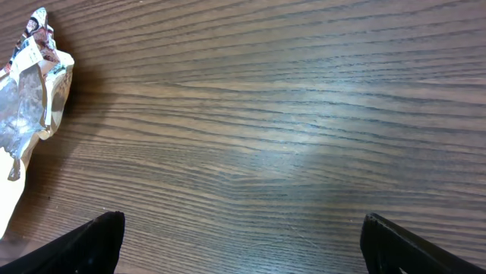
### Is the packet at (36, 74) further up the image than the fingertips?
yes

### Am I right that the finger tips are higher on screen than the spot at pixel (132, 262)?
yes

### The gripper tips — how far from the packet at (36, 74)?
roughly 0.231 meters

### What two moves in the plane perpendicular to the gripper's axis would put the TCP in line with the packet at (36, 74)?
0.180 meters to the left, 0.031 meters up

